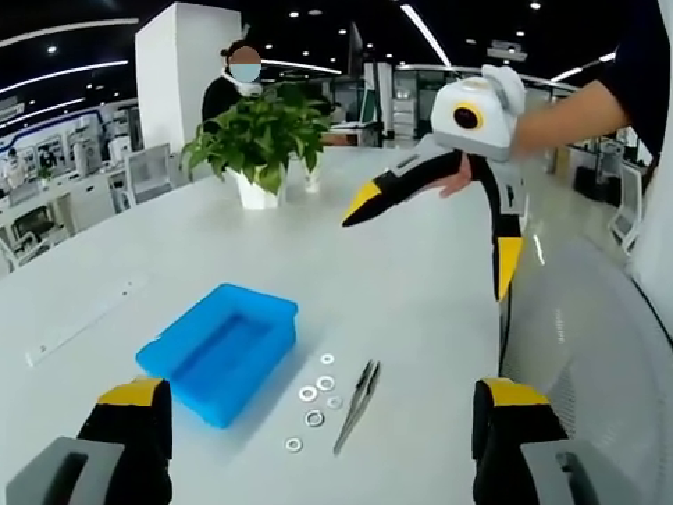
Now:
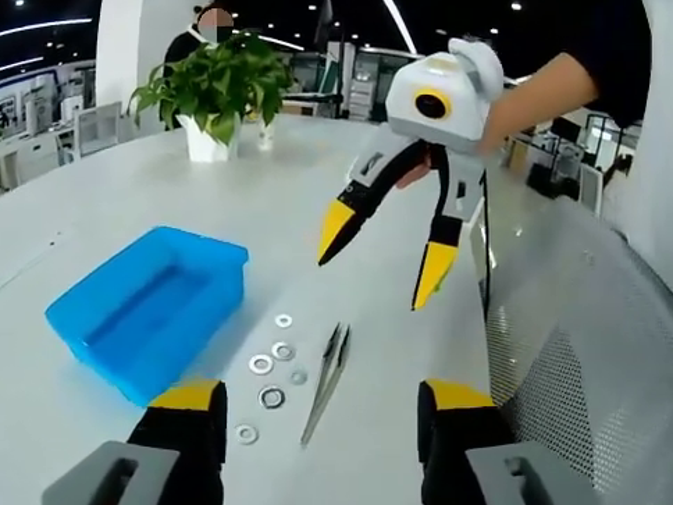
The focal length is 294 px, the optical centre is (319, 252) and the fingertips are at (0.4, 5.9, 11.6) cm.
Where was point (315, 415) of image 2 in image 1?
[346, 432]
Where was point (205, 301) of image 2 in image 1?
[265, 346]
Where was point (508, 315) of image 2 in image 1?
[523, 342]
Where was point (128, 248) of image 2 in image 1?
[199, 303]
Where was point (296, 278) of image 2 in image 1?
[340, 322]
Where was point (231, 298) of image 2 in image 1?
[286, 343]
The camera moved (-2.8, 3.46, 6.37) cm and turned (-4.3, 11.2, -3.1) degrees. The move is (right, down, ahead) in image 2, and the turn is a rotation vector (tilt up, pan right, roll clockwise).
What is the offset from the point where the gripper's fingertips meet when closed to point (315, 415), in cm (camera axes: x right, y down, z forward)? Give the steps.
In image 1: (346, 432)
Lens distortion: too large to triangulate
Depth ≈ 18.6 cm
Right of the camera ≈ -0.3 cm
Down from the camera ≈ 11.6 cm
From the fingertips = (right, down, depth) - fingertips = (-0.3, 11.6, 18.6) - (0.4, 5.9, 11.6) = (-0.7, 5.7, 7.0) cm
Would the fingertips close on that exact spot? no
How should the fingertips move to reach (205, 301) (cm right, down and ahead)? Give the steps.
In image 1: (265, 346)
Lens distortion: too large to triangulate
Depth ≈ 21.5 cm
Right of the camera ≈ -8.9 cm
Down from the camera ≈ 3.8 cm
From the fingertips = (right, down, depth) - fingertips = (-8.9, 3.8, 21.5) - (0.4, 5.9, 11.6) = (-9.3, -2.1, 9.9) cm
Would the fingertips close on that exact spot? no
